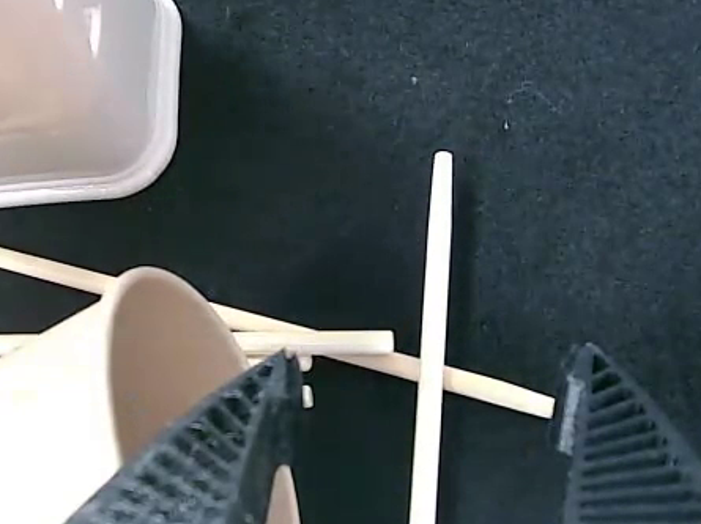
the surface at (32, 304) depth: 19.9 cm.
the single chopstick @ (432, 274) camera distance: 18.2 cm.
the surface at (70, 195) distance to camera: 20.8 cm.
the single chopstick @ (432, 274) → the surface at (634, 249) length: 5.1 cm.
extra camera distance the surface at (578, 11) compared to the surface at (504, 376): 2.7 cm.
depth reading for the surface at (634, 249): 18.0 cm.
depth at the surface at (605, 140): 19.0 cm.
